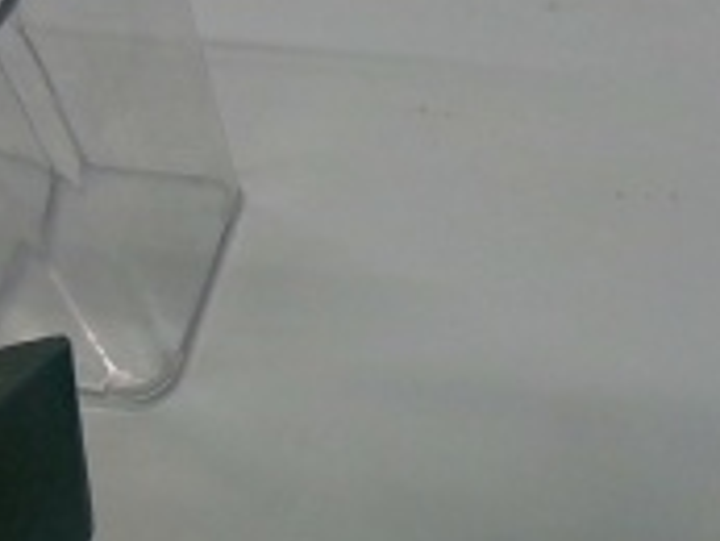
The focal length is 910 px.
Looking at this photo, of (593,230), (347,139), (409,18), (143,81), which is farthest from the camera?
(409,18)

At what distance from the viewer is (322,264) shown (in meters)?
0.20

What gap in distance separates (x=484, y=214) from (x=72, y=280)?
0.09 m

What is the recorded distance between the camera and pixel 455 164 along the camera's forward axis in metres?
0.22

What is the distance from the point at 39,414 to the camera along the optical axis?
8.4 centimetres

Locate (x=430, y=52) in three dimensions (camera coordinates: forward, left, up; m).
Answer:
(0.241, -0.019, 0.057)

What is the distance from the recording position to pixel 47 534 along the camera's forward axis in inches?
3.36

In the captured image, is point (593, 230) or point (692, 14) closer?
point (593, 230)

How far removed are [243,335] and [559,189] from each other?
0.08 metres

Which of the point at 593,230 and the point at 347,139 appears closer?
the point at 593,230

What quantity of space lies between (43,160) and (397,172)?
10.3cm

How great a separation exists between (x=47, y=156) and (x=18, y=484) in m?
0.06

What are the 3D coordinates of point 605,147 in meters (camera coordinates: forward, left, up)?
(0.215, -0.059, 0.030)

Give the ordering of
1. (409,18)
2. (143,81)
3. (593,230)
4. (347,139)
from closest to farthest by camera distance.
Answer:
(143,81) → (593,230) → (347,139) → (409,18)

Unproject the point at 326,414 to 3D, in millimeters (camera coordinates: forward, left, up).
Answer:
(178, 6, -28)

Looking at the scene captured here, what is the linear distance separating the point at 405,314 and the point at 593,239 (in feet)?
0.15

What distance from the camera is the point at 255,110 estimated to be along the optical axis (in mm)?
232

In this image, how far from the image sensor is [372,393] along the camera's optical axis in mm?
180

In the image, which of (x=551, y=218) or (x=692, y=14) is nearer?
(x=551, y=218)

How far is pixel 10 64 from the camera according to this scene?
0.379 feet

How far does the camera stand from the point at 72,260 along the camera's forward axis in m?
0.15

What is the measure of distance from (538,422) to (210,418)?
0.06 meters

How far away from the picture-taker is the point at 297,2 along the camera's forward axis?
258 mm
